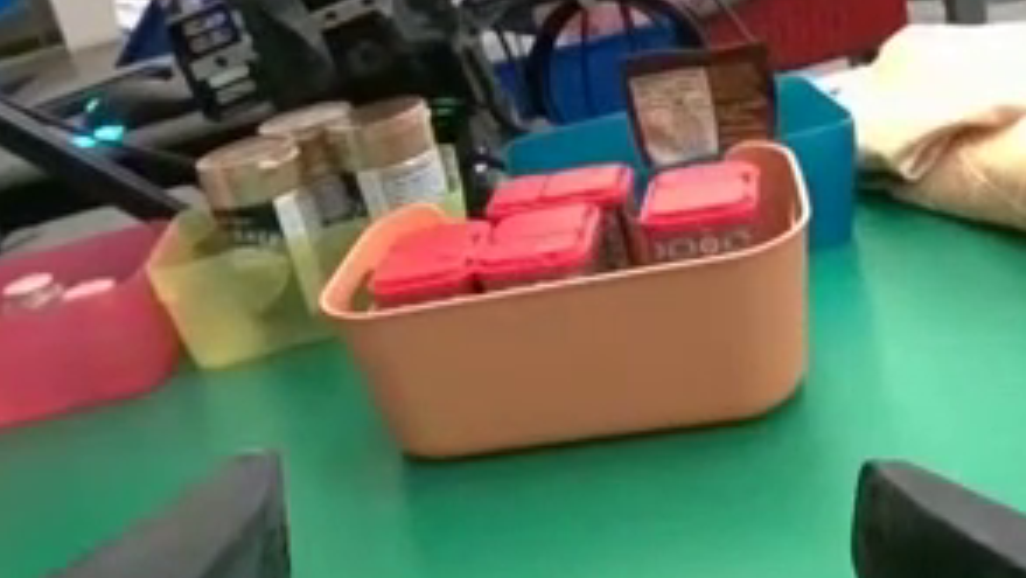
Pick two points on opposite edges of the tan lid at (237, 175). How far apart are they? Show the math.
Actual span ~ 5.4 cm
Edge pixels: (204, 184), (299, 161)
Span in pixels = sqrt((299 - 204)**2 + (184 - 161)**2) = 98 px
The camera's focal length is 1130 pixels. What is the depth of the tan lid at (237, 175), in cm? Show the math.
Depth = focal length * actual span / span in pixels = 1130 * 5.4 / 98 = 62.3 cm
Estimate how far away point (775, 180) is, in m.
0.501
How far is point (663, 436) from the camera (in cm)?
47.1
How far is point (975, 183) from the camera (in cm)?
57.1
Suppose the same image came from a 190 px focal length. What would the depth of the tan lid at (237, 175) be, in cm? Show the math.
Depth = focal length * actual span / span in pixels = 190 * 5.4 / 98 = 10.5 cm
